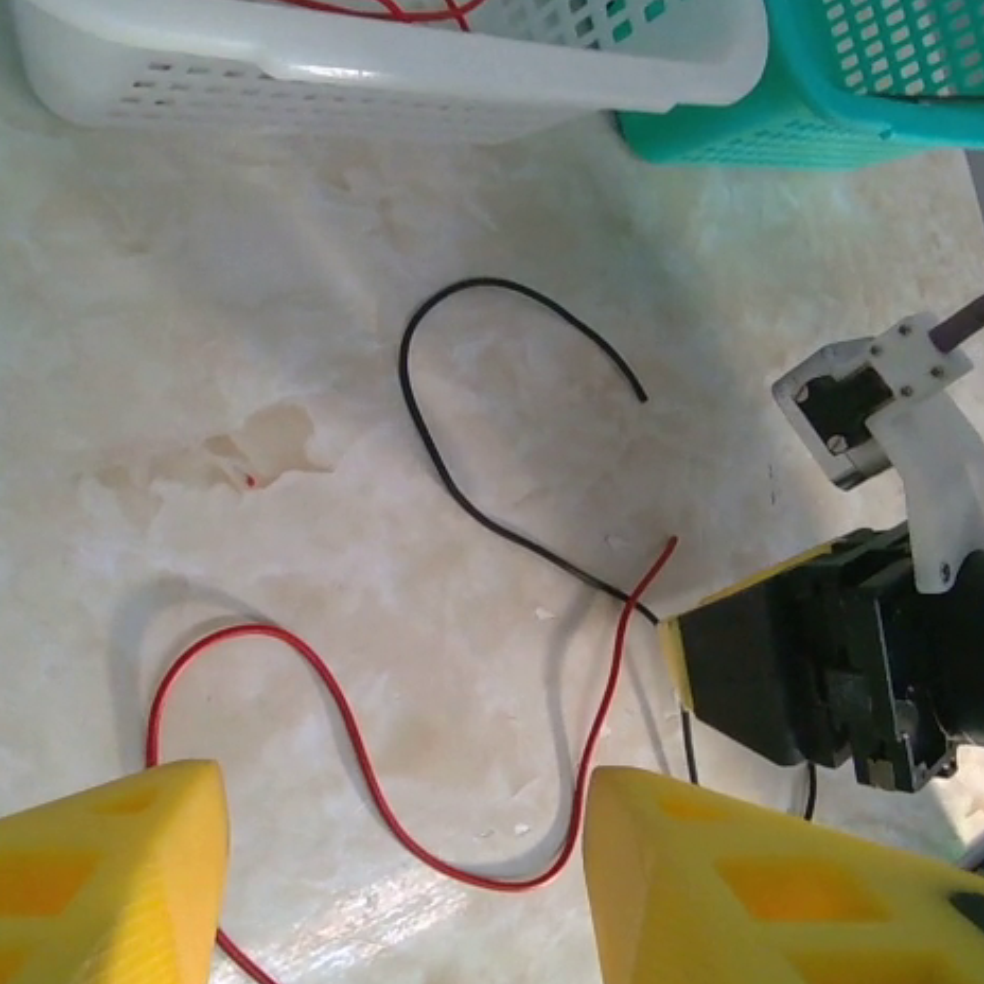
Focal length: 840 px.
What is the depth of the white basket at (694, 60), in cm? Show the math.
Real size ~ 23.9 cm
Edges: (26, 63), (764, 63)
Size in the image = 764 - 26 = 738 px
Distance from the camera = focal length * real size / size in the image = 840 * 23.9 / 738 = 27.2 cm
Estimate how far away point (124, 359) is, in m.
0.262
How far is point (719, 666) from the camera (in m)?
0.274
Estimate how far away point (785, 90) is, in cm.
30.3
